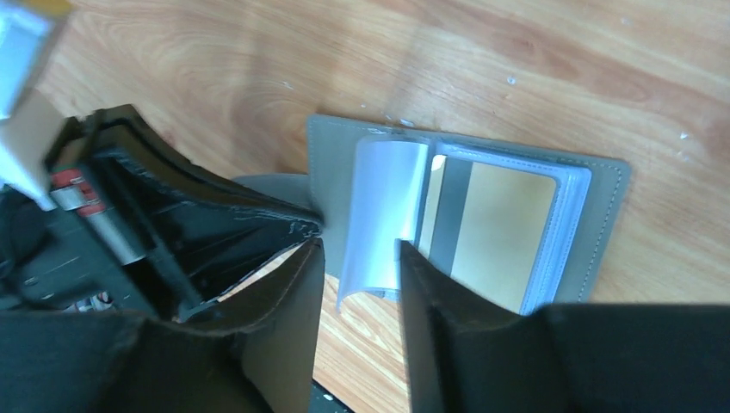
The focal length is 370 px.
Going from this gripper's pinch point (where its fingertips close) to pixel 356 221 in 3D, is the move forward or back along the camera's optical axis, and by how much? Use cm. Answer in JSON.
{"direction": "forward", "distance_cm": 6.0}

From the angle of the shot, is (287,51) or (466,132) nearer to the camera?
(466,132)

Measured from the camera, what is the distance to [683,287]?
157mm

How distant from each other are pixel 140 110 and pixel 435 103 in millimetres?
243

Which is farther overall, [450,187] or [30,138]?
[450,187]

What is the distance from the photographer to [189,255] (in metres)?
0.19

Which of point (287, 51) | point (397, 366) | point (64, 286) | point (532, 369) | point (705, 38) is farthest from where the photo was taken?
point (397, 366)

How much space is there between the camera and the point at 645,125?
0.484 feet

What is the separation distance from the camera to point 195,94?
261 mm

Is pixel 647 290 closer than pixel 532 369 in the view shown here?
No

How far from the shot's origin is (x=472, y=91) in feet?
0.57

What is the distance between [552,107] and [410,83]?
68mm

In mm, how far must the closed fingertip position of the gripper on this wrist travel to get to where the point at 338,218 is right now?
80

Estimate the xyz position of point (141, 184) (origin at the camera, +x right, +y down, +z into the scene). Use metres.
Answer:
(-0.095, -0.009, 0.158)

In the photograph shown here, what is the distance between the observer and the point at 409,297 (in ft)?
0.36

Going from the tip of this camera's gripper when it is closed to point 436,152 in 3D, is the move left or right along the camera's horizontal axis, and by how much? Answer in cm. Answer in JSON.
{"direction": "right", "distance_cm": 4.5}

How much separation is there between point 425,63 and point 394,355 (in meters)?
0.18

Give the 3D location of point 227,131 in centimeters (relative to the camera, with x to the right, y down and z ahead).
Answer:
(-9.3, -5.1, 25.6)

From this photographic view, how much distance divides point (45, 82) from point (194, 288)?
316 mm

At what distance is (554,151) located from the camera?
0.543 ft

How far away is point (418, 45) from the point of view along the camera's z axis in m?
0.18

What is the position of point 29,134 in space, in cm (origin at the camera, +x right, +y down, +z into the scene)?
(-12.6, -2.7, 13.9)

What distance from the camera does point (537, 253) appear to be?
18.0cm

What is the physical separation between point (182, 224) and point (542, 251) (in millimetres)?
176

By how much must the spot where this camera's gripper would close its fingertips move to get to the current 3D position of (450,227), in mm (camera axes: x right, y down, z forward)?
(54, -6, 49)

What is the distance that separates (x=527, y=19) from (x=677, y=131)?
0.07 m

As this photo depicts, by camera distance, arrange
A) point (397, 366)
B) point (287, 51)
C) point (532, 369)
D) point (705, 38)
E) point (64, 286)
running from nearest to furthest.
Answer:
point (532, 369)
point (705, 38)
point (64, 286)
point (287, 51)
point (397, 366)
